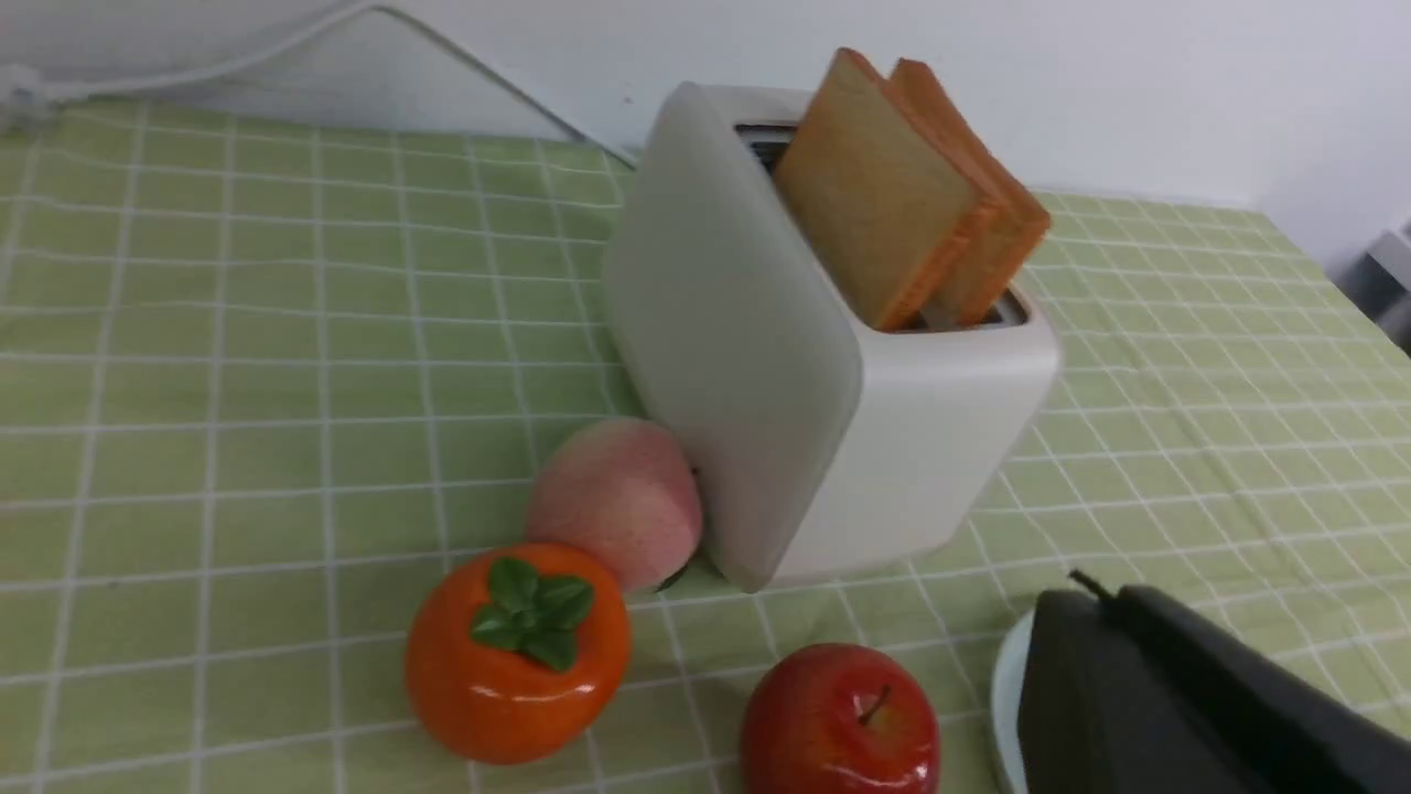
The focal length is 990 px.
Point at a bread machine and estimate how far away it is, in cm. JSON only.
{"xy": [838, 440], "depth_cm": 38.3}
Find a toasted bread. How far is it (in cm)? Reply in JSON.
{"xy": [883, 237], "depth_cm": 40.2}
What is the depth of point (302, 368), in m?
0.503
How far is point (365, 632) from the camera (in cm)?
41.3
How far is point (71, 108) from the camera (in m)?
0.592
